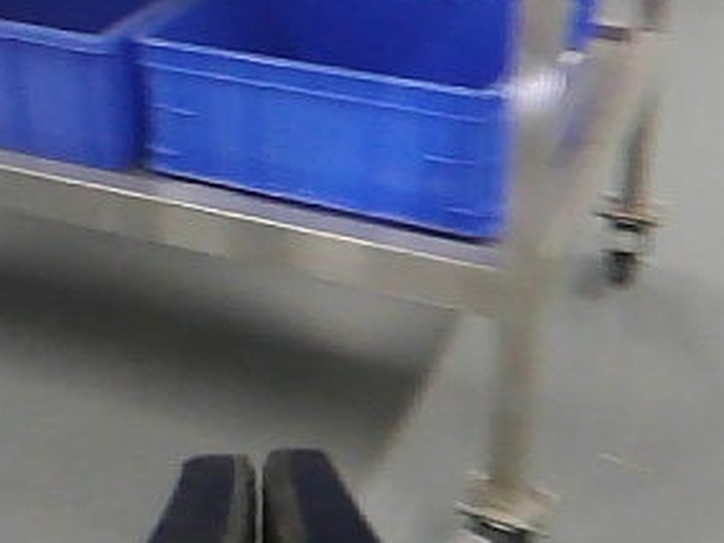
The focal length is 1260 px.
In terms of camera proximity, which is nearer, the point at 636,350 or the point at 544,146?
the point at 544,146

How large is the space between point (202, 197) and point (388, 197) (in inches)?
8.05

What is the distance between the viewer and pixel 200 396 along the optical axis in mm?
1710

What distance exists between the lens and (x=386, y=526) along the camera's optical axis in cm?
150.1

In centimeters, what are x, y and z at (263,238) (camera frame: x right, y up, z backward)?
(-10.3, 3.5, -132.2)

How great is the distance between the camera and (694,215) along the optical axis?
7.191ft

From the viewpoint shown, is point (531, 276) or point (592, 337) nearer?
point (531, 276)

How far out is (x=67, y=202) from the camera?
1.40 metres

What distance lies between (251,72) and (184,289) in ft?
2.28

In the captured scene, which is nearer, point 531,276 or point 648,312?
point 531,276

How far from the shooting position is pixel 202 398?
1704 millimetres

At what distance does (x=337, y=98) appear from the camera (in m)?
1.29

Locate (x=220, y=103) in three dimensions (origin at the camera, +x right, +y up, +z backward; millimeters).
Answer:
(-152, 182, -1350)

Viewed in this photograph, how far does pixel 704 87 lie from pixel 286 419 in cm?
141.3

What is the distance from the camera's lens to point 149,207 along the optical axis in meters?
1.36

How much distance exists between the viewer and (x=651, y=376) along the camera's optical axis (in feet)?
5.82

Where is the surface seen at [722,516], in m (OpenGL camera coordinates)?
(0.416, -0.284, -1.528)

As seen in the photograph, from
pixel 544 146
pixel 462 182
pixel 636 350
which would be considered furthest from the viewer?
pixel 636 350

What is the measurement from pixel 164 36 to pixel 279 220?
0.27 metres

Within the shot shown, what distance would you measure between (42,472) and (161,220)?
0.41 meters

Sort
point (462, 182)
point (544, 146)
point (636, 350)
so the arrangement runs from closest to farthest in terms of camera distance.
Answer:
1. point (544, 146)
2. point (462, 182)
3. point (636, 350)

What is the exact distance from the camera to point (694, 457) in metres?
1.62

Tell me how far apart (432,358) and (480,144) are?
0.61m
